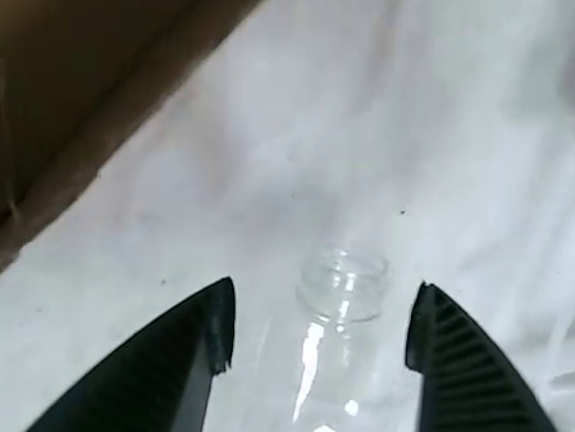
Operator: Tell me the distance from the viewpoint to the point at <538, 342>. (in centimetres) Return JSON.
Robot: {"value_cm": 16.5}
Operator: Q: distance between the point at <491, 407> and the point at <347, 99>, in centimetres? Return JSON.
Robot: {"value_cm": 7.3}
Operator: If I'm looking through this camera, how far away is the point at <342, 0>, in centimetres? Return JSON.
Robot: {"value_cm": 12.7}
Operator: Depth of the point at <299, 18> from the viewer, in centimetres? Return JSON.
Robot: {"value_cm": 12.9}
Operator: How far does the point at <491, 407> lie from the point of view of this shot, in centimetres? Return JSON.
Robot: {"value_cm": 9.5}
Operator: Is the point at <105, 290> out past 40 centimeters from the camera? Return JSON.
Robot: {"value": false}
